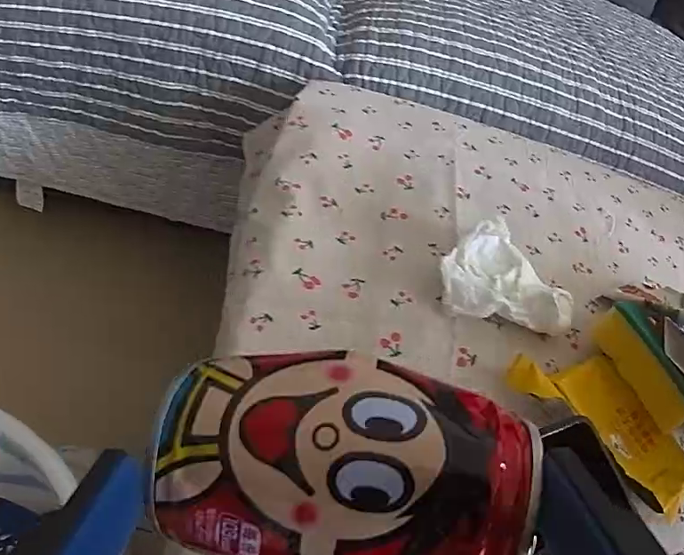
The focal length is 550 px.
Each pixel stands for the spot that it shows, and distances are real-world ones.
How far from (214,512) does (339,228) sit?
28.2 centimetres

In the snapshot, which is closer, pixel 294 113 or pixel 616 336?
pixel 616 336

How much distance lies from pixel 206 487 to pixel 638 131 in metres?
0.573

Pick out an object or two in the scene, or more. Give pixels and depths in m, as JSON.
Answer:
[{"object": "red cartoon-face milk can", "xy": [348, 479], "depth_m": 0.104}, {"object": "grey sofa", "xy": [268, 1], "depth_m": 0.482}]

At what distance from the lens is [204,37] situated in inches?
18.87

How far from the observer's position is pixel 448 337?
325 millimetres

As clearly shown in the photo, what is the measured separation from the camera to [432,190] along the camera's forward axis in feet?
1.353

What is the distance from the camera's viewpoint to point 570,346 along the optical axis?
347 millimetres

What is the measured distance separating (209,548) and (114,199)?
60.0 cm

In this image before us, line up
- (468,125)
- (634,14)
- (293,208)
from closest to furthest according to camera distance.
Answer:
(293,208) → (468,125) → (634,14)

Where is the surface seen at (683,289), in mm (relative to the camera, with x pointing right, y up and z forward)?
(310, -7, 428)

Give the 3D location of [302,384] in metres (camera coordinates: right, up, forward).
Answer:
(-0.009, -0.023, 0.117)

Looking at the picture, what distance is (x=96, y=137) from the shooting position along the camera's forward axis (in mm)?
566

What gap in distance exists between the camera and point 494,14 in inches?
22.40

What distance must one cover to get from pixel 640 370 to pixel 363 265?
189mm

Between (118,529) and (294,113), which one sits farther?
(294,113)

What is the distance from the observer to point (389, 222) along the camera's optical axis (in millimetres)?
382

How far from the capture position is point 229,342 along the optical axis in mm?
301
